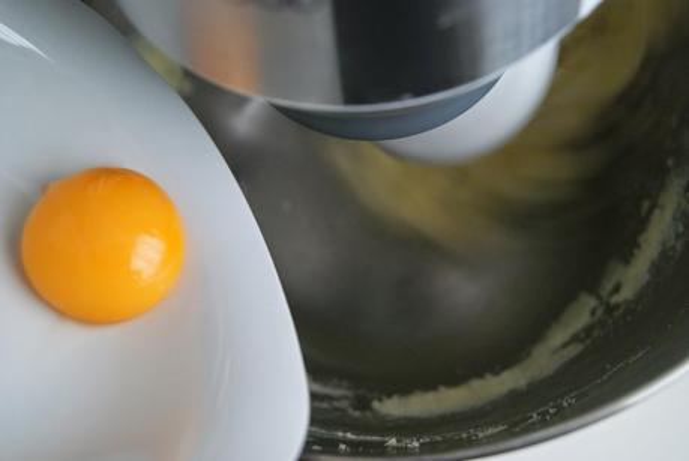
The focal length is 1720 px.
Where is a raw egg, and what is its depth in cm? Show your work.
Location: (102, 245)
Opposite edges: (23, 260), (182, 228)
Size in the image = √((182 - 23)² + (260 - 228)²) = 162 px
Physical size ≈ 4.0 cm
Distance = focal length × physical size / size in the image = 1720 × 4.0 / 162 = 42.5 cm
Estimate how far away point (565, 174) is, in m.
0.52
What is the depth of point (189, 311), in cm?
43.2
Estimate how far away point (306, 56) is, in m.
0.35
